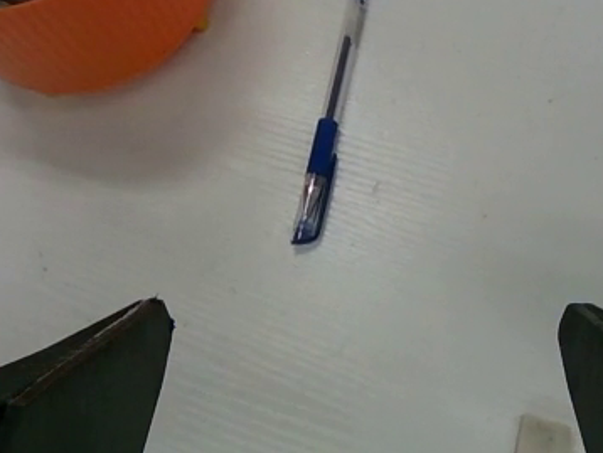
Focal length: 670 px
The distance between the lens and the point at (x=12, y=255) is 34.4 centimeters.
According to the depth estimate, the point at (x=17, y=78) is 32.7 centimeters from the camera.
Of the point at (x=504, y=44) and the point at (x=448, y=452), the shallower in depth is the point at (x=448, y=452).
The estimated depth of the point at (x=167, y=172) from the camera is 34.3 centimeters.
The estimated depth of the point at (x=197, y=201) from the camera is 33.6 centimeters.
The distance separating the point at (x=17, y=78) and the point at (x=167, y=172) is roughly 8.2 centimeters.
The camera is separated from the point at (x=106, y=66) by 32.1 centimeters.
